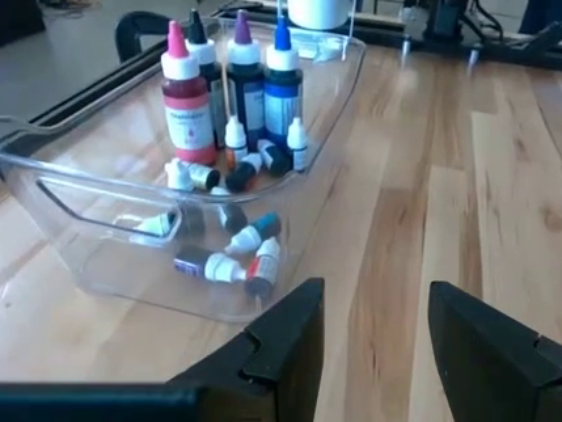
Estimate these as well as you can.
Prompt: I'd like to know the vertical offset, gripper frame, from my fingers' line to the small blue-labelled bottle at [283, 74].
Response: 56 millimeters up.

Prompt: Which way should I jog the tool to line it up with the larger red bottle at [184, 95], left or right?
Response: Left.

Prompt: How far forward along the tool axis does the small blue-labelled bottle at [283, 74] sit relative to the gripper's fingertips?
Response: 285 millimeters.

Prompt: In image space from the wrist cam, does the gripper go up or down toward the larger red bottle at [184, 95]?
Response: Up.

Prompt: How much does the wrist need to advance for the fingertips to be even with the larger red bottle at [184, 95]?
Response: 255 millimeters.

